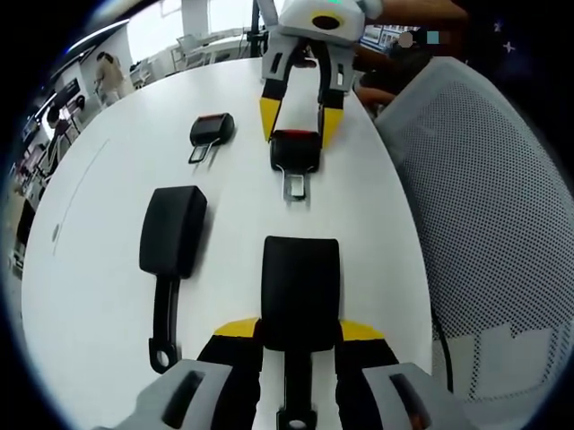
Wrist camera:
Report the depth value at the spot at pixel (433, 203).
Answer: Approx. 17.5 cm
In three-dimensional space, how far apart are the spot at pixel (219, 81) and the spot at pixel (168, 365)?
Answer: Approx. 52.2 cm
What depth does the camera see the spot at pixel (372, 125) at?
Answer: Approx. 24.9 cm
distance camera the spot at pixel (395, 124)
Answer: Approx. 22.3 cm
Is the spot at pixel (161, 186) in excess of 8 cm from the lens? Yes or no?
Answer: Yes
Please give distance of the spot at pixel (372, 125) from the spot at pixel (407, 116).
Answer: Approx. 6.2 cm
